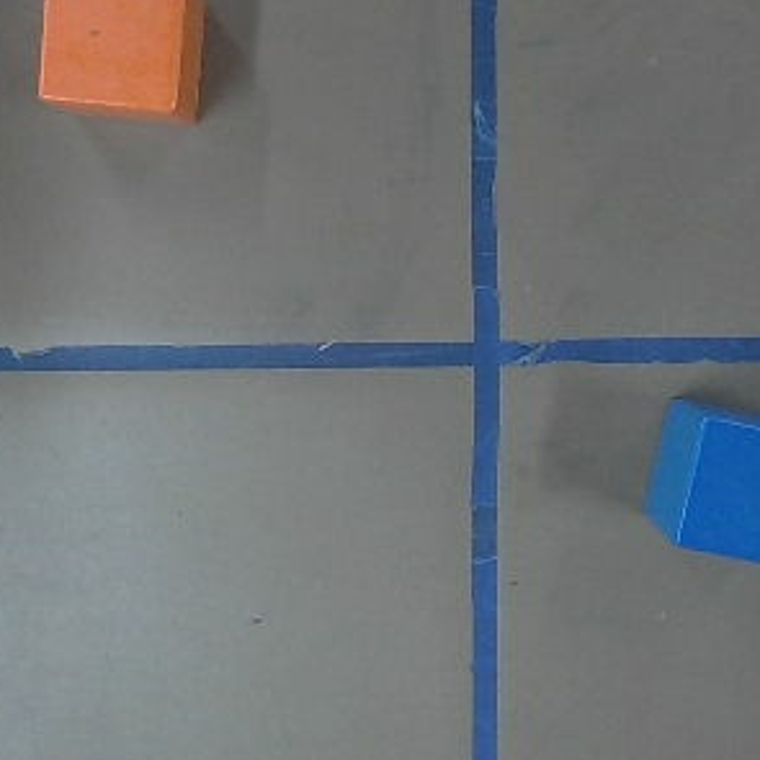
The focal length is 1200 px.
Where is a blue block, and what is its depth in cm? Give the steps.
Pixel: (740, 480)
Opposite edges: (724, 554), (755, 418)
Span in pixels = sqrt((755 - 724)**2 + (554 - 418)**2) = 139 px
Physical span ~ 5.0 cm
Distance from the camera = focal length * physical span / span in pixels = 1200 * 5.0 / 139 = 43.2 cm
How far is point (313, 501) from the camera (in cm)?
48.6
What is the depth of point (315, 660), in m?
0.493
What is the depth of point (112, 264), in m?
0.478
